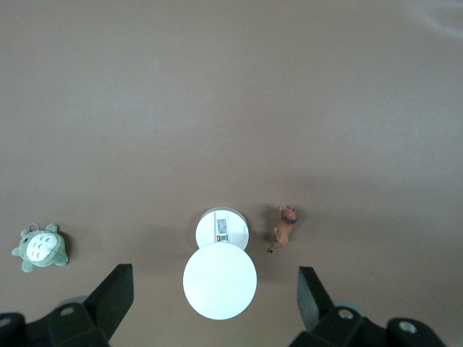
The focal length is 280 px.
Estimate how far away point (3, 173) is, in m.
0.638
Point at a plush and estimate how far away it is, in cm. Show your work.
Location: (40, 249)
Endpoints: (12, 251), (64, 241)
Size in pixels = √((64 − 12)² + (251 − 241)²) = 53 px
Real size ≈ 11.5 cm
Depth = focal length × real size / size in pixels = 280 × 11.5 / 53 = 60.8 cm
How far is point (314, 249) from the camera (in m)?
0.665
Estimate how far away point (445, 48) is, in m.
0.603
